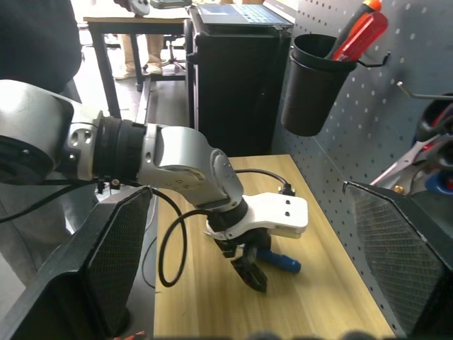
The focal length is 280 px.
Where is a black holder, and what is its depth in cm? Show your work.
Pixel: (316, 78)
Edge pixels: (289, 71), (335, 97)
Size in the image = √((335 - 289)² + (97 - 71)²) = 53 px
Real size ≈ 7.2 cm
Depth = focal length · real size / size in the image = 280 · 7.2 / 53 = 38.0 cm
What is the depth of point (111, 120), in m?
0.26
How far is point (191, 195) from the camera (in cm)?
30.4
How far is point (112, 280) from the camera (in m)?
0.07
